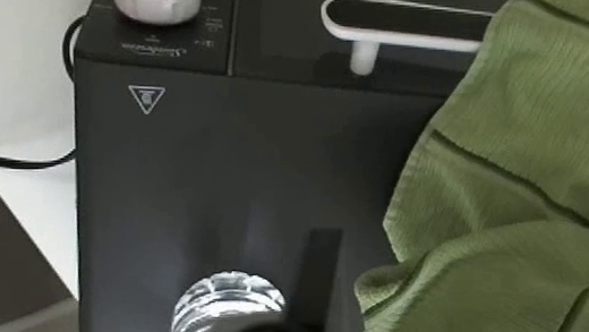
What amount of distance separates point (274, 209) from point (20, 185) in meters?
0.302

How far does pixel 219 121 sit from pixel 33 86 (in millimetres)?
266

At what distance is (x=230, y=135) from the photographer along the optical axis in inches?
16.52

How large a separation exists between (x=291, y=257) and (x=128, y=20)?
0.149m

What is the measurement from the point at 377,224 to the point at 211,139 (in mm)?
101

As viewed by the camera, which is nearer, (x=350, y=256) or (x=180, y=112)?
(x=180, y=112)

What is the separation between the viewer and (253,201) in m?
0.441

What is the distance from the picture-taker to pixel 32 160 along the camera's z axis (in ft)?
2.175

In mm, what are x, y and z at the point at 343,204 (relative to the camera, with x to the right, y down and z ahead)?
(27, 21, 442)

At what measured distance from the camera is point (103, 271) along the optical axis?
0.462 metres

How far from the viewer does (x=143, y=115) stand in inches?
16.30

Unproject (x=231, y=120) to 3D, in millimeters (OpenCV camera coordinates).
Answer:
(-30, -22, 416)

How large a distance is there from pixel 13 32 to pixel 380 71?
309 millimetres

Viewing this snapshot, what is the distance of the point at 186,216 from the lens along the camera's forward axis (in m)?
0.445

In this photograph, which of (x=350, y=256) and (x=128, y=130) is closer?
(x=128, y=130)

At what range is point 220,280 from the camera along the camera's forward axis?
1.515ft

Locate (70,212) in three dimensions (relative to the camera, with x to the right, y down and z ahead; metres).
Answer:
(-0.172, 0.037, 0.685)

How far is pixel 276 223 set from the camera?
448 mm

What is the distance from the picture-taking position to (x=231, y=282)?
46.0 centimetres

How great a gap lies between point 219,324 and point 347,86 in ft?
0.453
